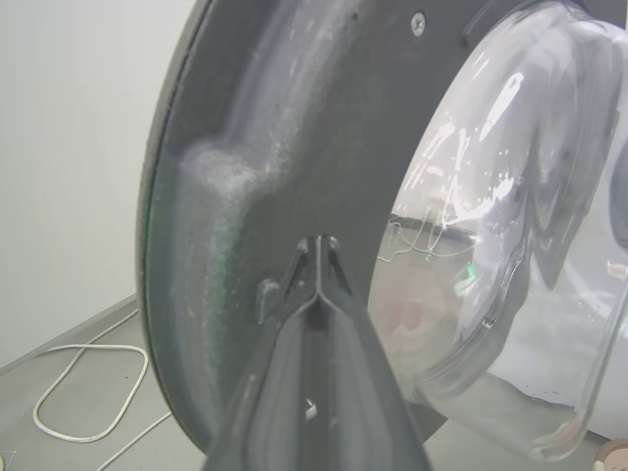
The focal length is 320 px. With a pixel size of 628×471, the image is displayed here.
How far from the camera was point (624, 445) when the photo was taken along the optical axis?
15.62 inches

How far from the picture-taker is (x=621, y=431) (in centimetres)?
49.9

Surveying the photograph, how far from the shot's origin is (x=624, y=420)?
1.609 ft

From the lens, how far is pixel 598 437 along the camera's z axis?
1.739 feet

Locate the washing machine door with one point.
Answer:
(275,131)
